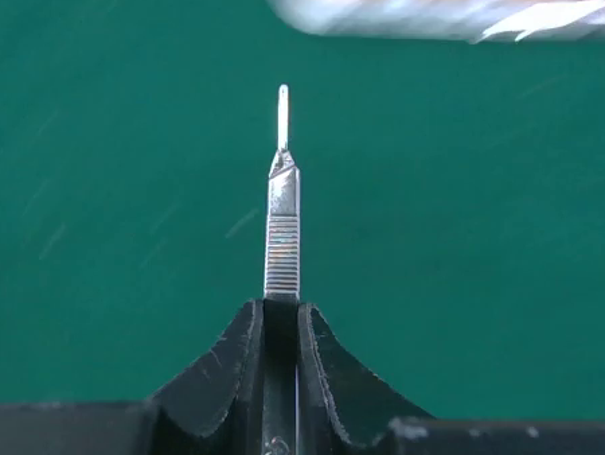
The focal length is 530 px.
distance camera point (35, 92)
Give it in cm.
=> 33.1 cm
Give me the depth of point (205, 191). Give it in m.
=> 0.320 m
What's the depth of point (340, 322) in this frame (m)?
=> 0.316 m
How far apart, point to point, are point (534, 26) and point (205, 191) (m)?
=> 0.200 m
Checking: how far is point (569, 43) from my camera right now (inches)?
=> 11.0 in
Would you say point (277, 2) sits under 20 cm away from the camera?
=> no
